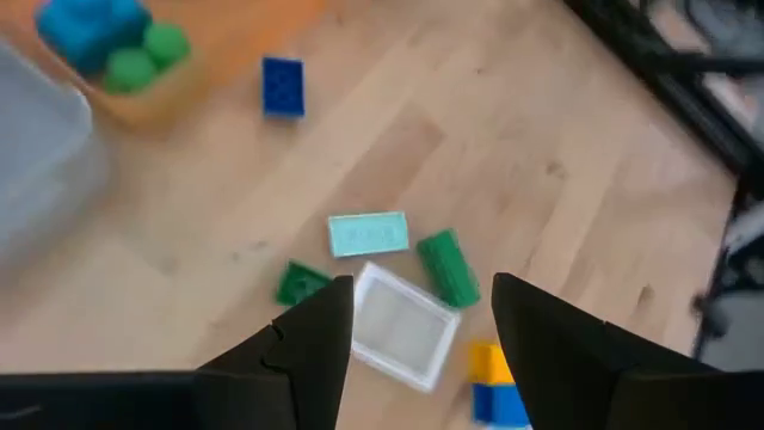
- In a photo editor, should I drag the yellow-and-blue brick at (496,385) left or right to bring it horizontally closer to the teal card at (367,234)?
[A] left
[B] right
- A
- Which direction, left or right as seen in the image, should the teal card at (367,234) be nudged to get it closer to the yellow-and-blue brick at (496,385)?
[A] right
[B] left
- A
